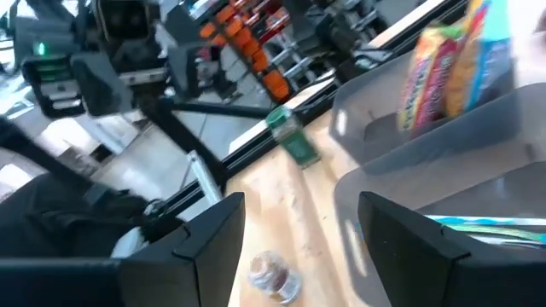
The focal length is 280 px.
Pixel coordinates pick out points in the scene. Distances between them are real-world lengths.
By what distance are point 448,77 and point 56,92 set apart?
39.1cm

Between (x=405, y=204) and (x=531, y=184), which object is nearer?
(x=531, y=184)

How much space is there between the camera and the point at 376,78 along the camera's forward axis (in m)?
0.417

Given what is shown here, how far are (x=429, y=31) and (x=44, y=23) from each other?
461 millimetres

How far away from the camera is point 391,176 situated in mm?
285

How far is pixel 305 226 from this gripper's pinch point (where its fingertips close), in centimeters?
29.2

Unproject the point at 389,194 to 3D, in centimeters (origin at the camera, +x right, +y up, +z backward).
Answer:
(12.7, -4.3, -30.4)

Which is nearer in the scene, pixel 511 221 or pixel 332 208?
pixel 511 221

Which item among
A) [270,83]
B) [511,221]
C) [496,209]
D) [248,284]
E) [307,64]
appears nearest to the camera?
[511,221]

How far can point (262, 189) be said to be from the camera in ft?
1.740

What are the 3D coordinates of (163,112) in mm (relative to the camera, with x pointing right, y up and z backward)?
(-224, 86, -554)

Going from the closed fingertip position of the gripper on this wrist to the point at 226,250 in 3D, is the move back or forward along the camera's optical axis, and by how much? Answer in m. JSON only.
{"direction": "back", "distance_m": 0.030}

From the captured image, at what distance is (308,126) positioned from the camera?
589 mm

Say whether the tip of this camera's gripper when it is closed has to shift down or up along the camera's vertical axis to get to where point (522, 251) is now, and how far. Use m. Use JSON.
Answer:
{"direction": "down", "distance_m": 0.055}

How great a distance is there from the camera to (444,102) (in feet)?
0.995

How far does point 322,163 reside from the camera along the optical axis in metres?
0.468

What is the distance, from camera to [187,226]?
0.241 ft

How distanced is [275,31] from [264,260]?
2077 millimetres

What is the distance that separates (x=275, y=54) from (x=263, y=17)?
0.278 meters

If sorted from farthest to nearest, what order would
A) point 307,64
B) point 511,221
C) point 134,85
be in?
1. point 307,64
2. point 134,85
3. point 511,221

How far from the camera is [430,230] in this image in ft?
0.231

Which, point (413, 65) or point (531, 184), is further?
point (413, 65)

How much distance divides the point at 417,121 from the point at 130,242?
888 millimetres

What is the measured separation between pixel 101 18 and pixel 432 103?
0.356 meters

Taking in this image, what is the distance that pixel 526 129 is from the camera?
24.3 centimetres

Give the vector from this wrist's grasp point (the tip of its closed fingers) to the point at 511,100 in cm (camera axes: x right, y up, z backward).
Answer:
(18.7, 6.5, -11.8)

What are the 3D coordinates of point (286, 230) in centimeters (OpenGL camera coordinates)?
(1.8, -11.1, -40.7)
